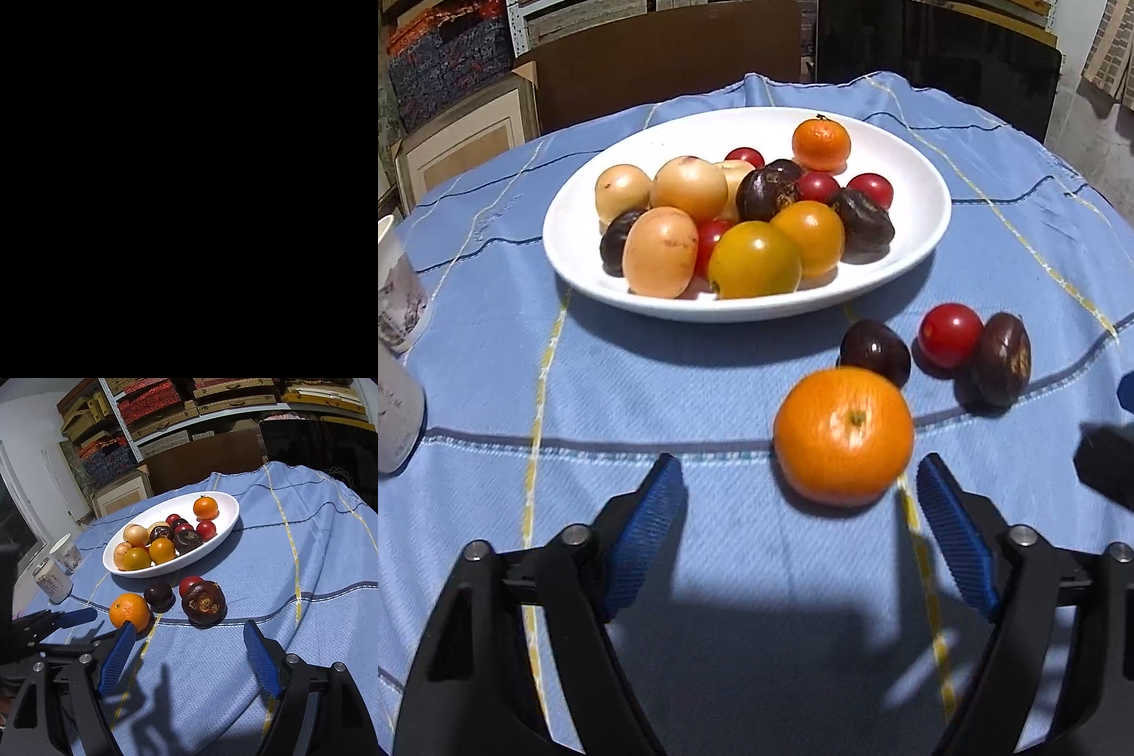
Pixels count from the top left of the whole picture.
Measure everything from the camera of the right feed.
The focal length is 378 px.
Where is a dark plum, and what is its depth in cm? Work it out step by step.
Location: (874, 349)
Endpoints: (843, 337), (911, 363)
Apparent size = sqrt((911 - 843)^2 + (363 - 337)^2) = 73 px
Physical size ≈ 3.0 cm
Depth = focal length * physical size / apparent size = 378 * 3.0 / 73 = 15.5 cm
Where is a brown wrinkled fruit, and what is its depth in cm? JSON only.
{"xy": [999, 358], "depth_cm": 13.8}
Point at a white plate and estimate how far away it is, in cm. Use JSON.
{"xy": [901, 161], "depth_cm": 24.3}
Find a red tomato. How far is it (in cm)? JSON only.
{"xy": [950, 334], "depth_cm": 15.3}
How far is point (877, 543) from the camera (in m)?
0.12
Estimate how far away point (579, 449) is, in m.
0.14
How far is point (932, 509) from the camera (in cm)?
9.9
